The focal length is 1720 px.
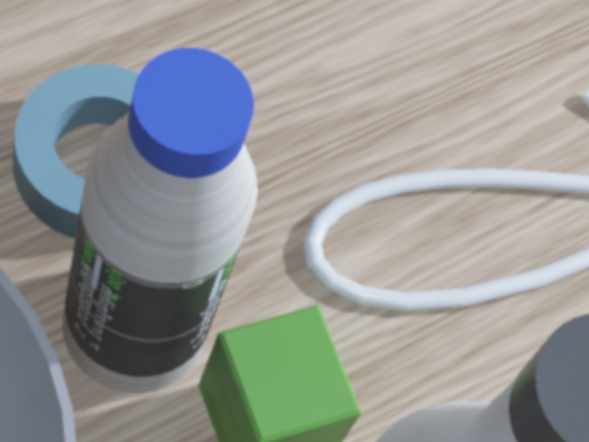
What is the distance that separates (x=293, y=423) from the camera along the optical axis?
1.636 feet

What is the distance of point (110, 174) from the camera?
0.445 meters

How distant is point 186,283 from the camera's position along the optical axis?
1.536 ft

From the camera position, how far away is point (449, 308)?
57.8 cm

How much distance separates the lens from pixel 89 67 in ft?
1.871

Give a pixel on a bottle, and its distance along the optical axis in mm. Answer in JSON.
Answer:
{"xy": [161, 222], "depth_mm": 443}

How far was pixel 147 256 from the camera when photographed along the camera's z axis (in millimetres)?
452

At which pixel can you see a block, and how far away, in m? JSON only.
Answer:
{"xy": [277, 396], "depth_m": 0.501}

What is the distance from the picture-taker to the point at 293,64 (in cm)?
60.8
